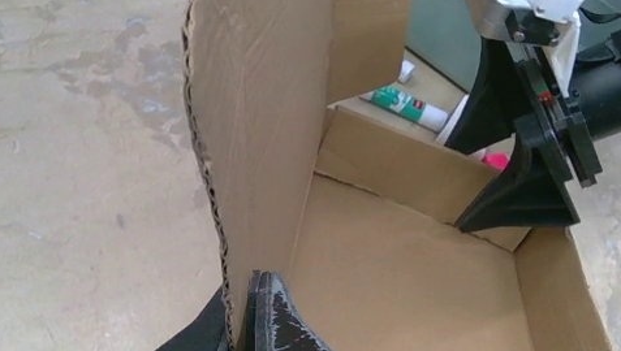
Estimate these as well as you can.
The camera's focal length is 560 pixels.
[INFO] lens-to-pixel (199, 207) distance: 0.395 metres
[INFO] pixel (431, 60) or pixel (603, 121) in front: Pixel (603, 121)
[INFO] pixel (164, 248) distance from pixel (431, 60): 0.339 metres
